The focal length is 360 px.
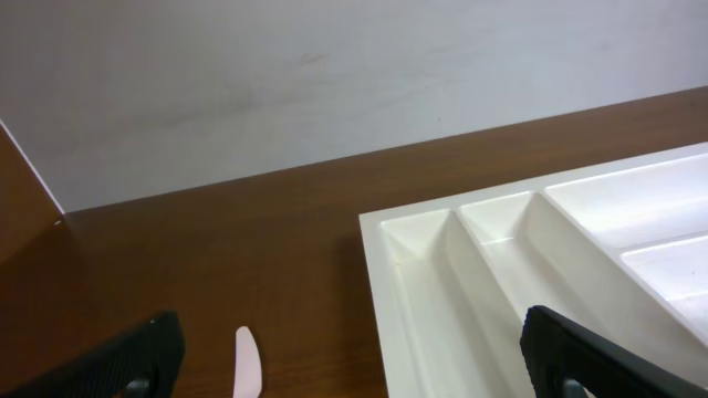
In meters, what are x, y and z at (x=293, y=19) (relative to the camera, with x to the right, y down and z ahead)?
(-0.090, -0.261, 0.516)

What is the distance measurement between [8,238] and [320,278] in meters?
0.54

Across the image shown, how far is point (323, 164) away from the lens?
2.011ft

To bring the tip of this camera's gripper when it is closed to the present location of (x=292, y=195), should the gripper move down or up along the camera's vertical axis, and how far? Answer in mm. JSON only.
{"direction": "up", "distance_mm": 41}

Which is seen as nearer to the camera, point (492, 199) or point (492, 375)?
point (492, 375)

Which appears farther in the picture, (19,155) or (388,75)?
(19,155)

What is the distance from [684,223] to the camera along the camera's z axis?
330 mm

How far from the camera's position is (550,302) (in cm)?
28.7

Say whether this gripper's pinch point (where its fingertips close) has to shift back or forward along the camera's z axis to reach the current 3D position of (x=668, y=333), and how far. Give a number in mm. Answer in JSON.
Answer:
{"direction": "forward", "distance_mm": 114}

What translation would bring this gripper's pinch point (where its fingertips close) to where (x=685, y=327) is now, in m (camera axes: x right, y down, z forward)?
(0.186, 0.038, 0.104)

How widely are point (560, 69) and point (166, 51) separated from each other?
60.4 cm

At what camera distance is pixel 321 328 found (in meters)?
0.31

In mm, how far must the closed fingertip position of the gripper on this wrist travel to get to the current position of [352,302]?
245

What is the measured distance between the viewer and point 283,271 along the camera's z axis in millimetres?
391

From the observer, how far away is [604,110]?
57.7 centimetres

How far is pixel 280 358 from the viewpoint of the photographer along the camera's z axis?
0.29m

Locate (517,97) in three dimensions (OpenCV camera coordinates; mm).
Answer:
(262, -166, 579)

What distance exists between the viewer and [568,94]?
580 mm

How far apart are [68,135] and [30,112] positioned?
59 mm

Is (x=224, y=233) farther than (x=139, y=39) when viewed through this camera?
No

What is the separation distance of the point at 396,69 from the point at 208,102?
30.0 centimetres

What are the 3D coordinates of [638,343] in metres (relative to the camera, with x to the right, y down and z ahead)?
(0.183, 0.093, 0.230)

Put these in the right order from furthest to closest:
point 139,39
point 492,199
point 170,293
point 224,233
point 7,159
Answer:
point 7,159 → point 139,39 → point 224,233 → point 170,293 → point 492,199

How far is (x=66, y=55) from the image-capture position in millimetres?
530

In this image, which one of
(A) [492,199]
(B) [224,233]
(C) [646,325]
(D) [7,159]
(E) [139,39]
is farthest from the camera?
(D) [7,159]

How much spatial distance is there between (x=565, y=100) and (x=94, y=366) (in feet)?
2.23

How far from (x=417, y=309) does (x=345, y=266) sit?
96 millimetres
